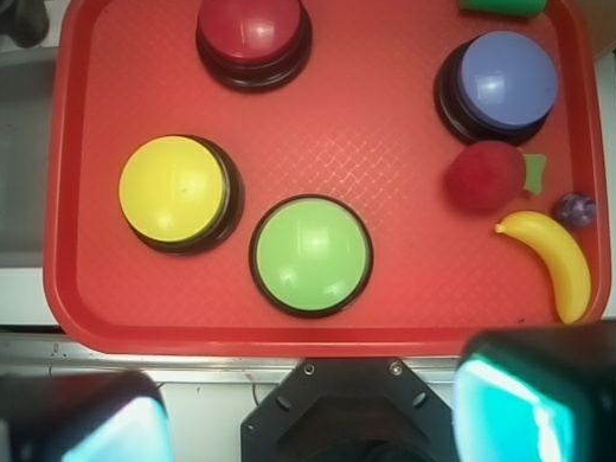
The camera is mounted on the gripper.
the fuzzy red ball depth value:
25.5cm
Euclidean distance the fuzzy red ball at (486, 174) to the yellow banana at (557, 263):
8.9cm
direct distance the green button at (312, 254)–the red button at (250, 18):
16.4cm
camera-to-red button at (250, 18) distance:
25.6cm
